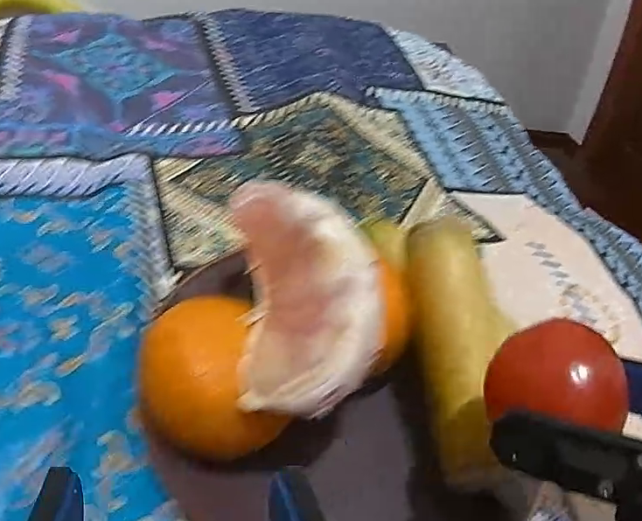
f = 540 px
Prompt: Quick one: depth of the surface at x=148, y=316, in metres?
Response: Approximately 0.240 metres

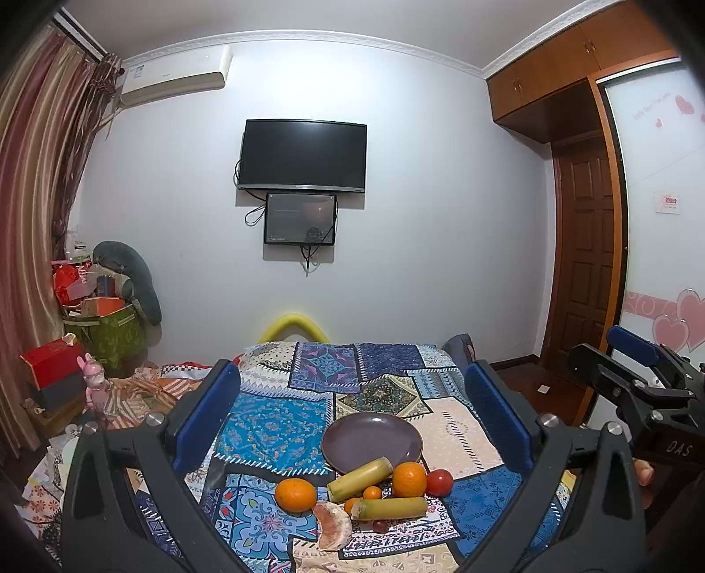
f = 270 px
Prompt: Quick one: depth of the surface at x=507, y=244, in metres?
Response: Approximately 1.810 metres

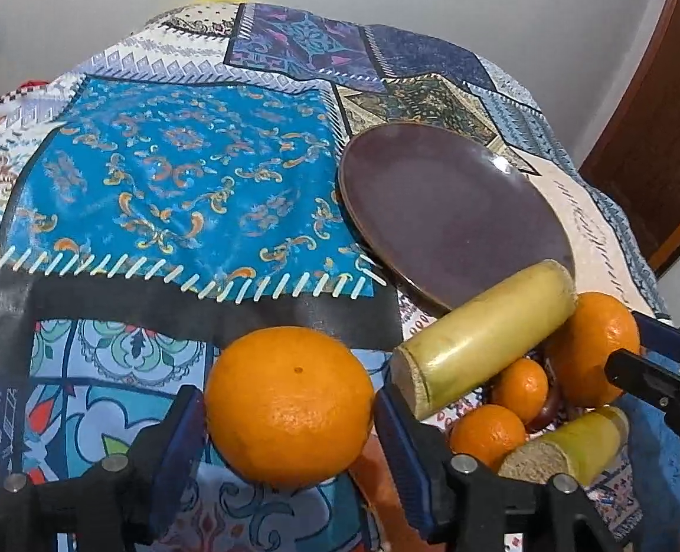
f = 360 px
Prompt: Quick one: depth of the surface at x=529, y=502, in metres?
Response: Approximately 0.064 metres

